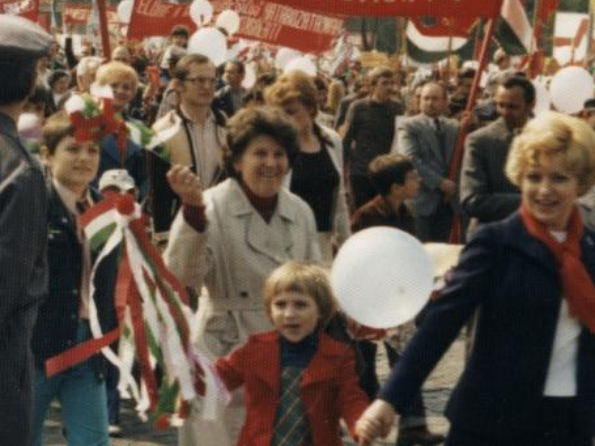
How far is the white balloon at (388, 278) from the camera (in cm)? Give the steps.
Edges: (329, 276), (435, 276)
Physical size: about 26.3 cm
Apparent size = 435 - 329 = 106 px
Focal length: about 1890 px
Distance from the camera = focal length * physical size / apparent size = 1890 * 26.3 / 106 = 468.9 cm
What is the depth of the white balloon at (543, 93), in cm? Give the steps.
Edges: (540, 78), (542, 112)
Physical size: about 21.2 cm
Apparent size = sqrt((542 - 540)^2 + (112 - 78)^2) = 34 px
Distance from the camera = focal length * physical size / apparent size = 1890 * 21.2 / 34 = 1178.5 cm
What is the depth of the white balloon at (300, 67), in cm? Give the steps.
Edges: (284, 67), (317, 71)
Physical size: about 27.2 cm
Apparent size = sqrt((317 - 284)^2 + (71 - 67)^2) = 33 px
Distance from the camera = focal length * physical size / apparent size = 1890 * 27.2 / 33 = 1557.8 cm
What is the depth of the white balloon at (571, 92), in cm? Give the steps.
Edges: (571, 65), (571, 114)
Physical size: about 26.3 cm
Apparent size = 114 - 65 = 49 px
Distance from the camera = focal length * physical size / apparent size = 1890 * 26.3 / 49 = 1014.4 cm
